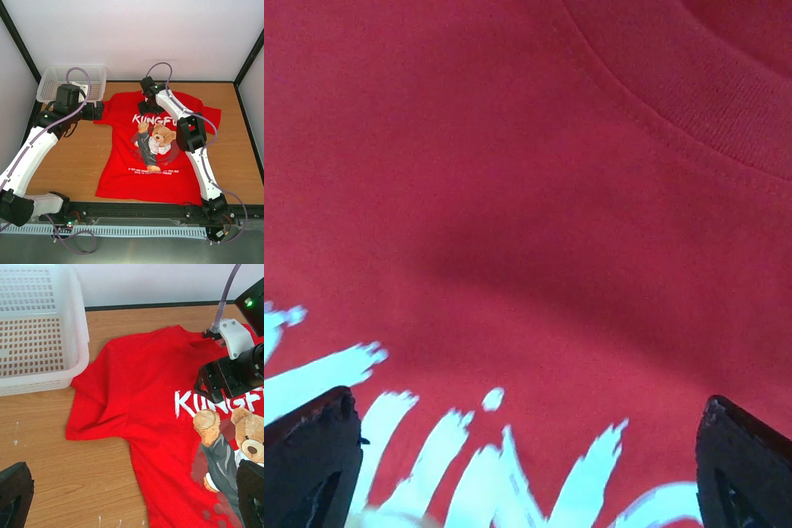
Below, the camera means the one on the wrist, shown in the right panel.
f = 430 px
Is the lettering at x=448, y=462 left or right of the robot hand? Left.
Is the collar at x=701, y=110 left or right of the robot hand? Right.
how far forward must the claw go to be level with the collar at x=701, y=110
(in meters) Estimated 0.033m.
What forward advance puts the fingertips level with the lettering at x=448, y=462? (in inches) Approx. 0.3in.
